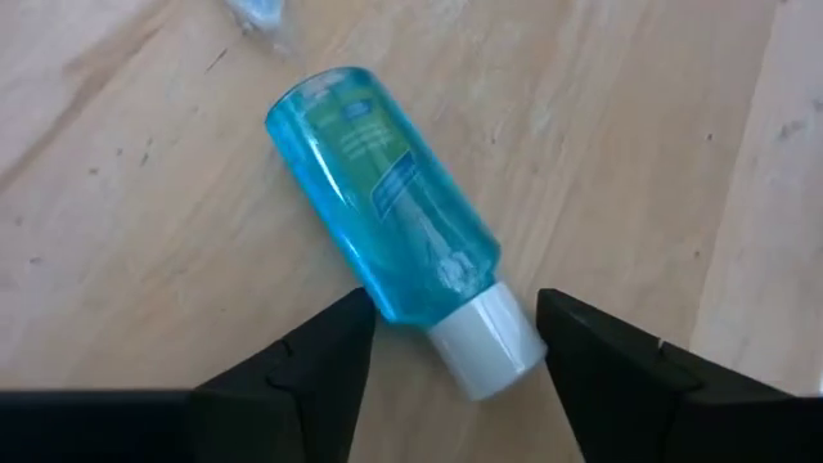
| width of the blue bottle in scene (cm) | 3.3 |
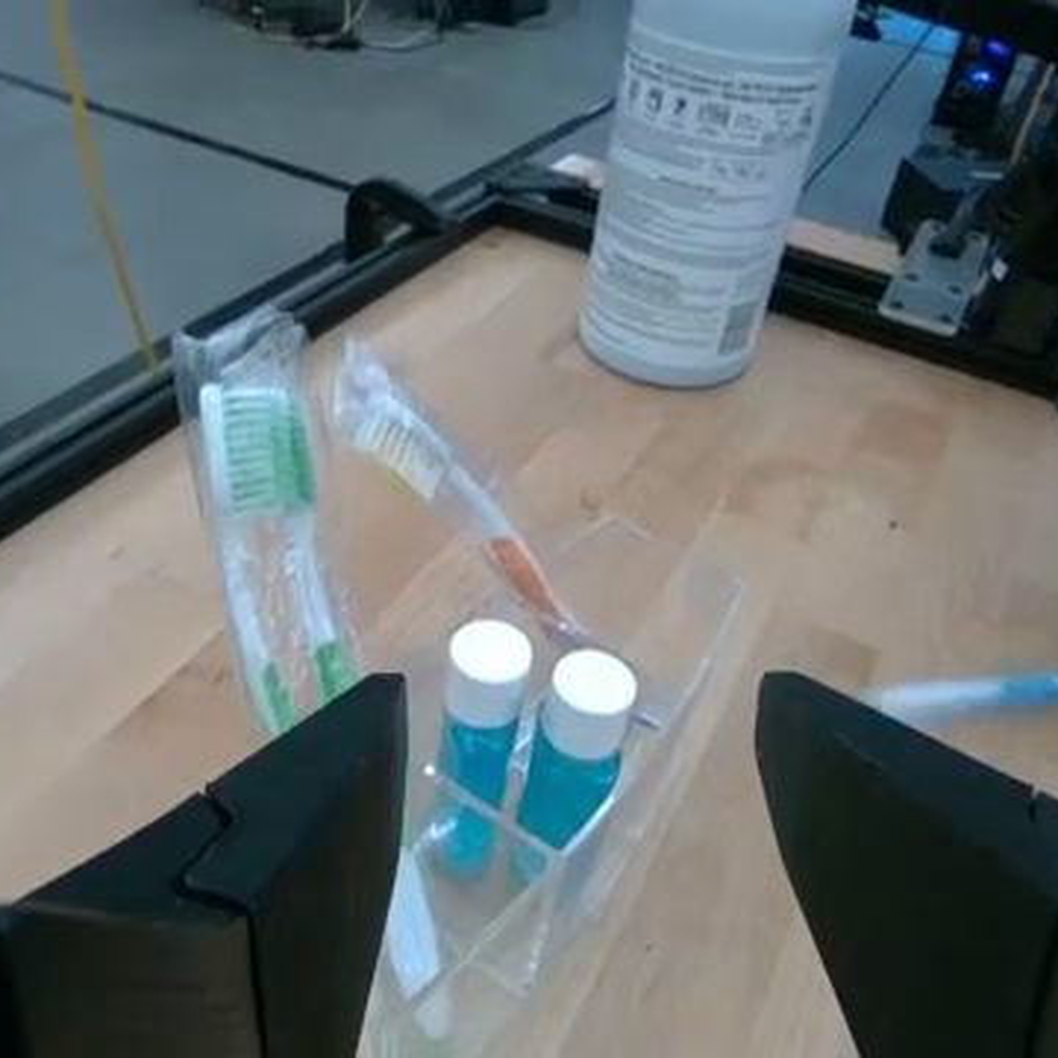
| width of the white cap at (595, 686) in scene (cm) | 1.9 |
